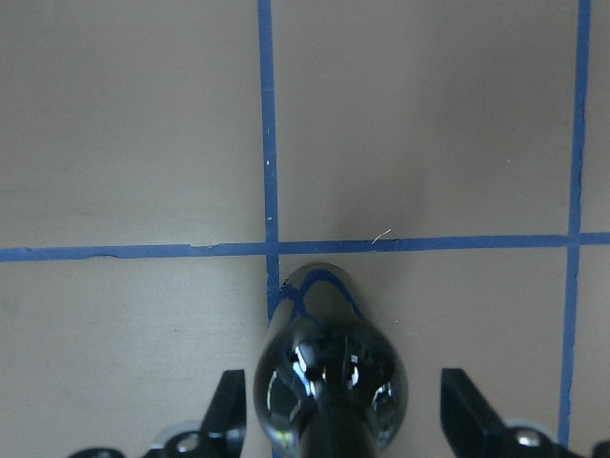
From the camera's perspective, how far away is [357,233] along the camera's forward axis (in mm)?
350

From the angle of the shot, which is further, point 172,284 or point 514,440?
point 172,284

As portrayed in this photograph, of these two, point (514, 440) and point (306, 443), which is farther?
point (306, 443)

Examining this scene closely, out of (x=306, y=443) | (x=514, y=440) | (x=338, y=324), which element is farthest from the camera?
(x=338, y=324)

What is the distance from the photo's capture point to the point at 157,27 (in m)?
0.33

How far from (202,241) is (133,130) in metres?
0.10

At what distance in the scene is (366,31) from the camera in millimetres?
333

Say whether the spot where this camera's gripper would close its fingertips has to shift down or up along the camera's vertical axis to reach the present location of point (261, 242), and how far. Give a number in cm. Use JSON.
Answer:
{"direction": "up", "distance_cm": 4.7}

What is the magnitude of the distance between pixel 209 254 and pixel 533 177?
0.26 meters

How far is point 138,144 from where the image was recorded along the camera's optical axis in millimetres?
339

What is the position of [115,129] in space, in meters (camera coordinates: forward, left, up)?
(0.337, 0.148, 0.076)

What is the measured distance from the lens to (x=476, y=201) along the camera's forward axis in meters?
0.35

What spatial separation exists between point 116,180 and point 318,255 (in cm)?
16.7

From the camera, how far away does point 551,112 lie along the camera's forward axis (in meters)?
0.34

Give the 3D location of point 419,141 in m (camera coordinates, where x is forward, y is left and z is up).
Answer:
(0.343, -0.086, 0.067)

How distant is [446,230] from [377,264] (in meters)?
0.06

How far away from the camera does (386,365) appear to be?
0.20m

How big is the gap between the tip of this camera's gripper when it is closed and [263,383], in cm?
4.9

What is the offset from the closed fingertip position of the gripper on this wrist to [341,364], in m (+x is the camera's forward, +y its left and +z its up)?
(0.026, -0.002, 0.001)

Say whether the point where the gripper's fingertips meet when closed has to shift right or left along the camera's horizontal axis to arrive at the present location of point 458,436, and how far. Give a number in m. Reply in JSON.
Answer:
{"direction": "right", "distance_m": 0.034}

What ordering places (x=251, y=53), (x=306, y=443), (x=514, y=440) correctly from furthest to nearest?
(x=251, y=53) > (x=306, y=443) > (x=514, y=440)

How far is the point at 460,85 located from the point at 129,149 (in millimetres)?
260

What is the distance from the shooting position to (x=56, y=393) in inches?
14.14

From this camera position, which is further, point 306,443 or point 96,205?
point 96,205

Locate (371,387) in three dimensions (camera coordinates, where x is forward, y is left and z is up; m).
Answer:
(0.186, -0.026, -0.067)

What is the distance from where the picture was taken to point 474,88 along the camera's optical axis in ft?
1.11

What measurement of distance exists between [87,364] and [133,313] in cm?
5.8
